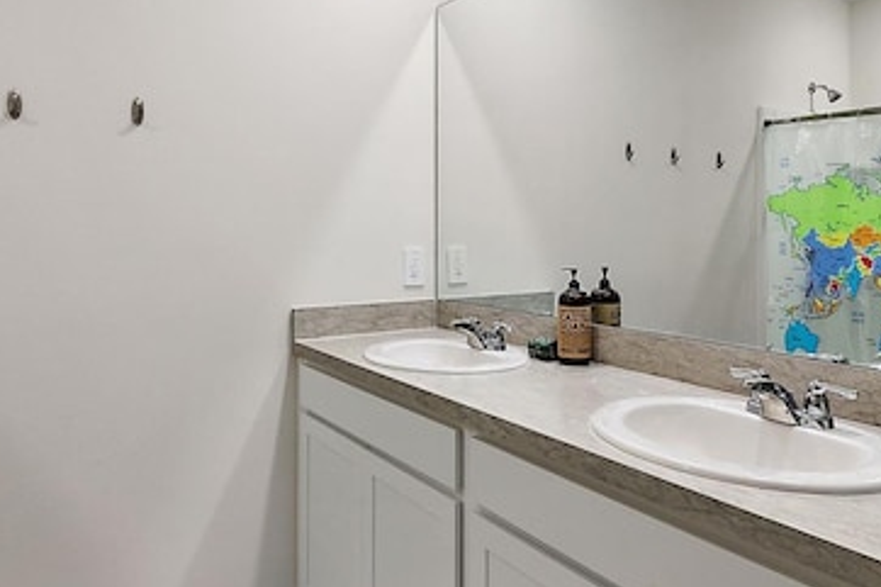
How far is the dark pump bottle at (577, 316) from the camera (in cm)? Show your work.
Edges: (575, 268), (574, 365)
Actual span ≈ 24.6 cm
Span in the image = √((575 - 574)² + (365 - 268)²) = 97 px
Focal length ≈ 700 px
Distance from the camera = focal length · actual span / span in the image = 700 · 24.6 / 97 = 177.5 cm
